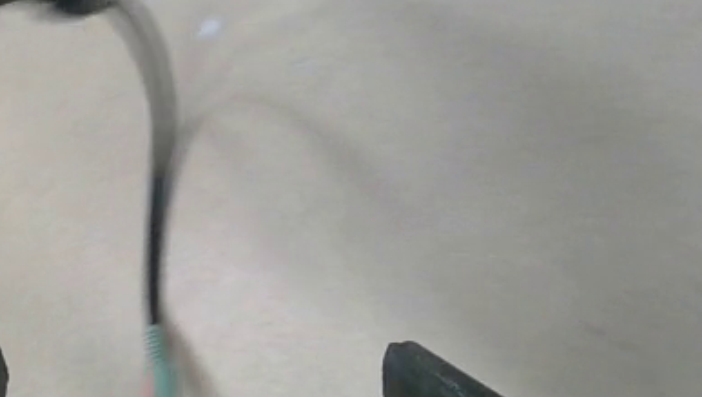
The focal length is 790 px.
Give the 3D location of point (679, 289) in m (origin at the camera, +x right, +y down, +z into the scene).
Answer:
(0.081, 0.024, 0.215)

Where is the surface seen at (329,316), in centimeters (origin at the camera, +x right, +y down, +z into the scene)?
(-0.7, 3.7, 24.6)

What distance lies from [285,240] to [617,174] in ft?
0.31

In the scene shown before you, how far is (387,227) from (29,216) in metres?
0.14

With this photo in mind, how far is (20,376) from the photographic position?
28.4 centimetres

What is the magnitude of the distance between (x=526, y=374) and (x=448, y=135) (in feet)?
0.23

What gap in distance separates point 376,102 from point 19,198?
145 mm

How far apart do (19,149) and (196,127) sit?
0.08 metres

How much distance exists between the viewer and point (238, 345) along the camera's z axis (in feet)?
0.84

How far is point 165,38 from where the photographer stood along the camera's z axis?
0.897ft

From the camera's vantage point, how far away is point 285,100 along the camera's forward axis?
0.841 feet

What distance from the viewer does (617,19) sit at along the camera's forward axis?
22.6 cm

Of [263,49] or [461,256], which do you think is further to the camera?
[263,49]

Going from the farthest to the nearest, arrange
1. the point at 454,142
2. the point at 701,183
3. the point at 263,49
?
the point at 263,49, the point at 454,142, the point at 701,183

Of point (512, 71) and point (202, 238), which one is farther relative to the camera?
point (202, 238)

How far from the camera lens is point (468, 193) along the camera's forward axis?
0.23 m

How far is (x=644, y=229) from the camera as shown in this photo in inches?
8.64

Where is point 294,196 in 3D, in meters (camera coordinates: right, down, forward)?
(-0.019, 0.000, 0.253)

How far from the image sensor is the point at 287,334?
24.9 cm

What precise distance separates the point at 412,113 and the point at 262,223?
2.28 inches

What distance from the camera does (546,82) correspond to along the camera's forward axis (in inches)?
9.09

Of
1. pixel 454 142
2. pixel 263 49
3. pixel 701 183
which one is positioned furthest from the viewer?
pixel 263 49
